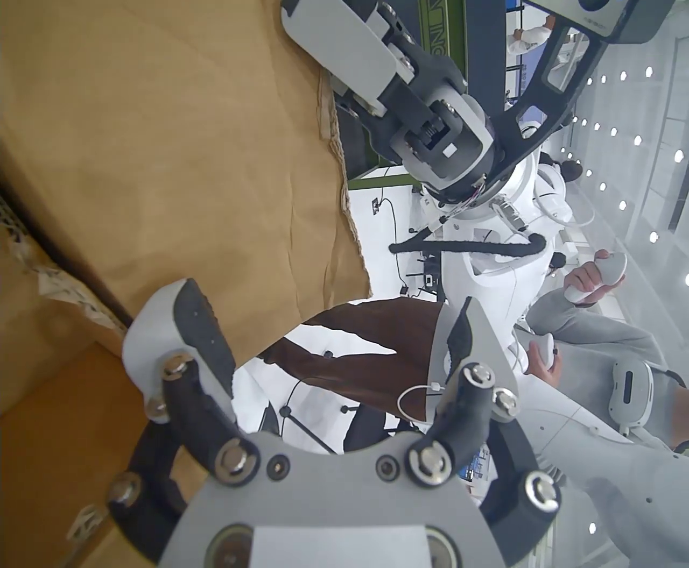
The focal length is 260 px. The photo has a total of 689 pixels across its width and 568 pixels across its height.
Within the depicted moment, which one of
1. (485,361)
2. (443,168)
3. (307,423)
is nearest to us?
(485,361)

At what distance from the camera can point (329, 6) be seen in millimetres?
91

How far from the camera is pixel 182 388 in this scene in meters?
0.068

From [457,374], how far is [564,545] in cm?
466.9

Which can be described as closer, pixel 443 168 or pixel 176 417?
pixel 176 417

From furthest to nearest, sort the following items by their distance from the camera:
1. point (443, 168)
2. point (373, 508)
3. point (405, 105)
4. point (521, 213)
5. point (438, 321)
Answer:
point (438, 321)
point (521, 213)
point (443, 168)
point (405, 105)
point (373, 508)

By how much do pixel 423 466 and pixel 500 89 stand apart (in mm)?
1241

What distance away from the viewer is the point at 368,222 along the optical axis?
2.074 meters

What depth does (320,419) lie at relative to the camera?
1.718m

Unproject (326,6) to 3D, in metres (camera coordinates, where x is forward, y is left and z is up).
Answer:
(0.091, 0.003, 0.108)

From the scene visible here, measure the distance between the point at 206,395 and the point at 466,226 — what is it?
9.81 inches

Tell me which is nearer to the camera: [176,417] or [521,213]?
[176,417]

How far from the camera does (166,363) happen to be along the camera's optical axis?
7.3cm

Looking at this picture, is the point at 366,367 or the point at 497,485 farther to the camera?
the point at 366,367

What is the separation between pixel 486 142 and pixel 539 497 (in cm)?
16.1

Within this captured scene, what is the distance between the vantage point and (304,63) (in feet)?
0.389

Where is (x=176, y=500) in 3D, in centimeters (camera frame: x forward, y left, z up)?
(6.5, 4.3, -5.8)

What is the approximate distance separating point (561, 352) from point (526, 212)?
26.00 inches

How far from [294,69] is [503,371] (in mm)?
157

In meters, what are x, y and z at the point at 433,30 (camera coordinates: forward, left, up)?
(0.486, -0.201, 0.523)

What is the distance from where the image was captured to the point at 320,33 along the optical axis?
96 mm

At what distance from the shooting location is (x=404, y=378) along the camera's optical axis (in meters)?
0.725

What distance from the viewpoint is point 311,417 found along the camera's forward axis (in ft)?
5.385
